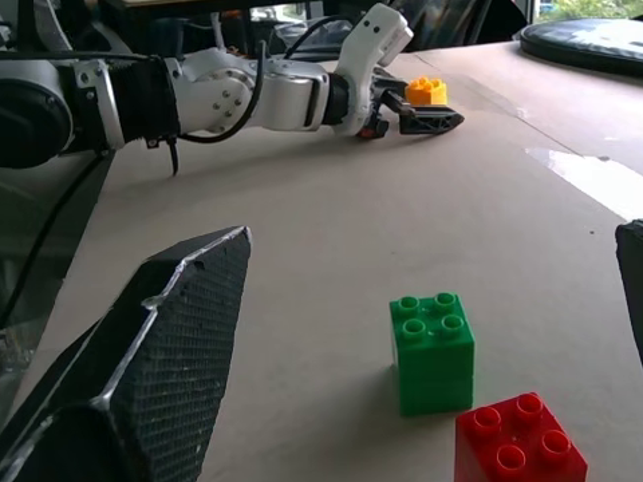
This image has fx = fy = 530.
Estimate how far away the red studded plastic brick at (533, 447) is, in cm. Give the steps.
Physical size ≈ 3.9 cm
Opposite edges: (456, 447), (575, 447)
Apparent size = 575 − 456 = 119 px
Distance from the camera = focal length × physical size / apparent size = 530 × 3.9 / 119 = 17.4 cm
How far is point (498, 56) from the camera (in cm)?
76.1
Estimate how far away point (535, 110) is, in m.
0.54
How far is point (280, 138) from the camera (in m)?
0.51
